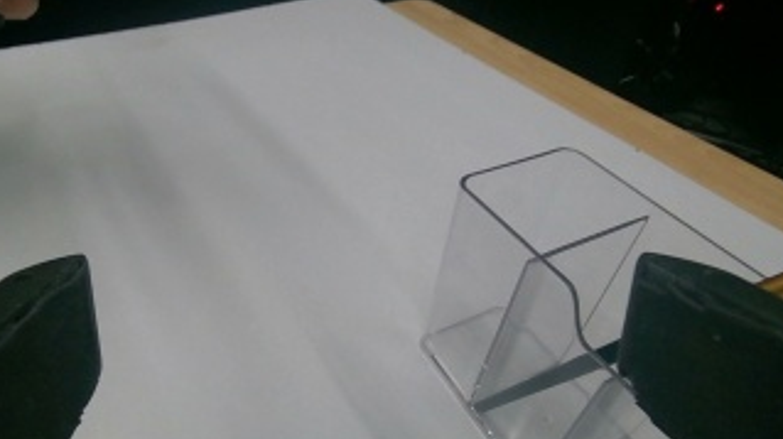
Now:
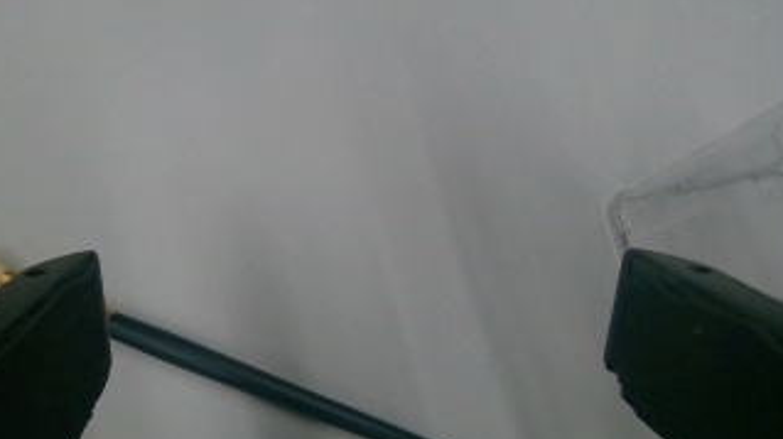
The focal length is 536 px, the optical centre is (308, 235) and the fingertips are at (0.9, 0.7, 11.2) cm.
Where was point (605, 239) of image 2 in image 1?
[424, 362]
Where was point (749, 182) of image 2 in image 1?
[488, 314]
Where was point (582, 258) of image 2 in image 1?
[416, 376]
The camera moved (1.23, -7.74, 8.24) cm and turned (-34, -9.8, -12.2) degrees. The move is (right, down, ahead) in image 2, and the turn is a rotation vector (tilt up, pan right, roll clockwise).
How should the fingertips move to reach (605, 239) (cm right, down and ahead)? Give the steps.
Same point in image 1: (424, 362)
Lens distortion: small
With the camera's turn undone = (424, 362) rotated by (34, 9.8, 12.2) degrees = (535, 68)
Shift in y = 68 - 239 = -171 px
Pixels from centre = 68 - 235 = -167 px
Depth = (focal length * move down - pixels from centre * move ahead) / shift = (536 * (-7.74) - (-167) * 8.24) / (-171) = (-4148.64 - (-1376.08)) / (-171) = -2772.56 / (-171) = 16.2 cm
Right of the camera = (x - centre x) * depth / focal length = (605 - 308) * 16.2 / 536 = 9.0 cm
Down from the camera = (y - centre y) * depth / focal length = (239 - 235) * 16.2 / 536 = 0.1 cm
From the fingertips = (right, down, depth) - fingertips = (9.0, 0.1, 16.2) - (0.9, 0.7, 11.2) = (8.1, -0.6, 5.0) cm
If I closed now, would that point be between the fingertips? no
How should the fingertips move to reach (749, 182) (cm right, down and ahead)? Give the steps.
Same point in image 1: (488, 314)
Lens distortion: small
With the camera's turn undone = (488, 314) rotated by (34, 9.8, 12.2) degrees = (631, 29)
Shift in y = 29 - 182 = -153 px
Pixels from centre = 29 - 235 = -206 px
Depth = (focal length * move down - pixels from centre * move ahead) / shift = (536 * (-7.74) - (-206) * 8.24) / (-153) = (-4148.64 - (-1697.44)) / (-153) = -2451.2 / (-153) = 16.0 cm
Right of the camera = (x - centre x) * depth / focal length = (749 - 308) * 16.0 / 536 = 13.2 cm
Down from the camera = (y - centre y) * depth / focal length = (182 - 235) * 16.0 / 536 = -1.6 cm
From the fingertips = (right, down, depth) - fingertips = (13.2, -1.6, 16.0) - (0.9, 0.7, 11.2) = (12.3, -2.3, 4.8) cm
If I closed now, would that point be between the fingertips? no
